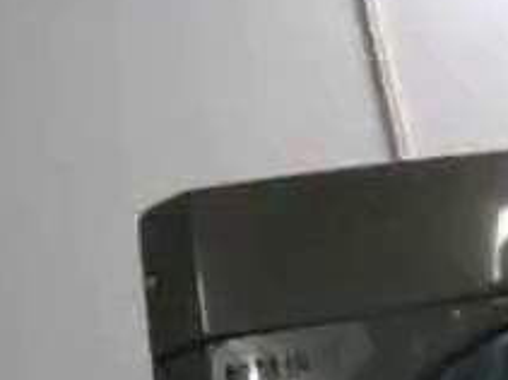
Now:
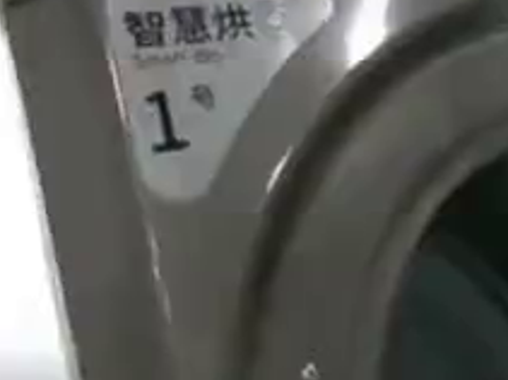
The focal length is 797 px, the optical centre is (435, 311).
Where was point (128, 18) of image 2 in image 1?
[227, 368]
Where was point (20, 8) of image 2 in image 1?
[164, 365]
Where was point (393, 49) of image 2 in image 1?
[418, 374]
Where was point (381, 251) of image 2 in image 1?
out of view
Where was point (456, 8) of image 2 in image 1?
[471, 337]
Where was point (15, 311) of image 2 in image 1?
out of view
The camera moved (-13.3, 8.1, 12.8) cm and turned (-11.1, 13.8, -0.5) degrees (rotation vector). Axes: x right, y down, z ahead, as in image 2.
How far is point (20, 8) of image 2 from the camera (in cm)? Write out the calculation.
Same point in image 1: (164, 365)
Lens distortion: small
Without the rotation = (164, 365) rotated by (11.1, -13.8, 0.5) degrees = (-77, 203)
Parallax in y = 203 - 8 = 195 px
Pixels from centre = 203 - 311 = -108 px
Depth = (focal length · move down - pixels from centre · move ahead) / parallax = (797 · 8.1 - (-108) · 12.8) / 195 = (6455.7 - (-1382.4)) / 195 = 7838.1 / 195 = 40.2 cm
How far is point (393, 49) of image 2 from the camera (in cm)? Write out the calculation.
Same point in image 1: (418, 374)
Lens distortion: small
Without the rotation = (418, 374) rotated by (11.1, -13.8, 0.5) degrees = (220, 217)
Parallax in x = 220 - 393 = -173 px
Pixels from centre = 220 - 435 = -215 px
Depth = (focal length · move right - pixels from centre · move ahead) / parallax = (797 · (-13.3) - (-215) · 12.8) / (-173) = (-10600.1 - (-2752)) / (-173) = -7848.1 / (-173) = 45.4 cm
